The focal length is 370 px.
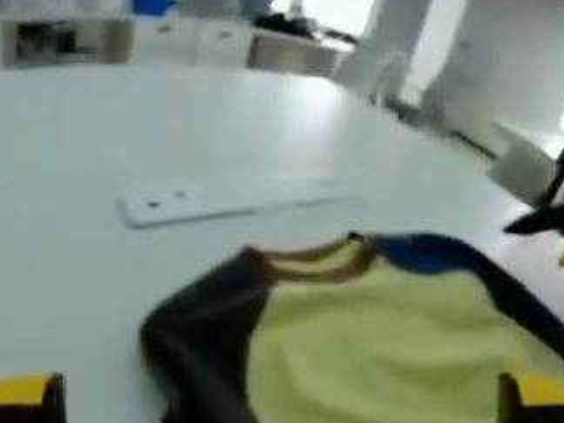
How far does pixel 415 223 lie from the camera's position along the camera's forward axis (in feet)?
1.462

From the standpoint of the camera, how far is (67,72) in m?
0.638

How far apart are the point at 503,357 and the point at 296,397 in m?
0.167

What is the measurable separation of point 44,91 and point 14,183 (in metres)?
0.319

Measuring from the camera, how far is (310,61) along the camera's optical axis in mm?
2631

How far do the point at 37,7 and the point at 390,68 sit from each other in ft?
7.506

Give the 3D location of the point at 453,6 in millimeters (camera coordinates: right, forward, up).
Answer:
(2007, 3520, 2424)

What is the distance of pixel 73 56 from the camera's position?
332.6 centimetres

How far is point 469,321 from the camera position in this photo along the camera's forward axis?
28.4 centimetres

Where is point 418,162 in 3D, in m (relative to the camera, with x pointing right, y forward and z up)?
(0.258, 0.662, 0.093)

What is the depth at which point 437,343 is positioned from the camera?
0.264 metres

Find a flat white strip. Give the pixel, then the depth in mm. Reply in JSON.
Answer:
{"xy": [230, 194], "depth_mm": 389}

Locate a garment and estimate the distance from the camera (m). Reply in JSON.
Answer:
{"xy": [378, 397], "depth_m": 0.206}

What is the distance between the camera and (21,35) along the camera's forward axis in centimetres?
303.3

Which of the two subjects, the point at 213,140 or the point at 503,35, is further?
the point at 503,35

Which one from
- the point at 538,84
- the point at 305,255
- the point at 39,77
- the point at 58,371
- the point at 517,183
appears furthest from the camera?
the point at 538,84

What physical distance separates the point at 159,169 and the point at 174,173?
0.019 meters

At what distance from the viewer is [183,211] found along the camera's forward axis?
1.114 ft

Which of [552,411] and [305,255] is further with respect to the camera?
[305,255]
